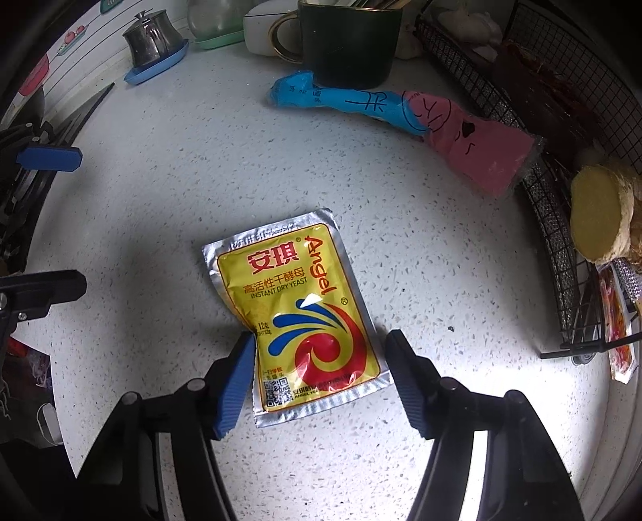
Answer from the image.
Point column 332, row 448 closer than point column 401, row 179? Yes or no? Yes
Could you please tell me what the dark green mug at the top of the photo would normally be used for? A mug is normally used for drinking hot drinks such as tea or coffee.
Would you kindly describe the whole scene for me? A speckled white counter holds a yellow and silver packet of Angel instant dry yeast, with two black gripper fingers on either side of its lower part. Behind it lie a blue and pink plastic bag with drawn-on markings, a mug and a small metal pot on a blue saucer. A black wire basket with various items stands on the right.
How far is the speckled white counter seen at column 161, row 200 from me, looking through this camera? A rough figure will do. Approx. 6in
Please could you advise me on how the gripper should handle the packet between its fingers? Grip it gently but firmly by its sides, avoiding a hard squeeze that could burst the seals and spill the contents.
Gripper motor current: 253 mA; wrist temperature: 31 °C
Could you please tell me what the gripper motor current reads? It reads 253 mA.
